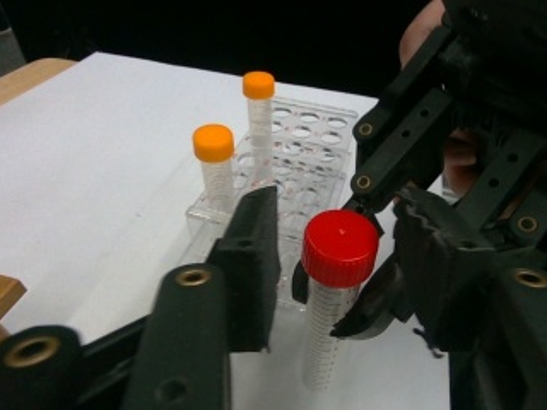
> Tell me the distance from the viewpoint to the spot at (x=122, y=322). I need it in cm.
25.2 centimetres.
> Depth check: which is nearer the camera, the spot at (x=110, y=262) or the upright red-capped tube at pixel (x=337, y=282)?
The upright red-capped tube at pixel (x=337, y=282).
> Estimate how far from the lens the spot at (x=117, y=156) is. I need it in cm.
38.6 centimetres.
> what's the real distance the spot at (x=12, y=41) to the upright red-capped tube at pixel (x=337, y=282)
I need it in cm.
274.7 centimetres.
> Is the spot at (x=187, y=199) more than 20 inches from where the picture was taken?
No.
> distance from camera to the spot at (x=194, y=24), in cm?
104.7 centimetres.
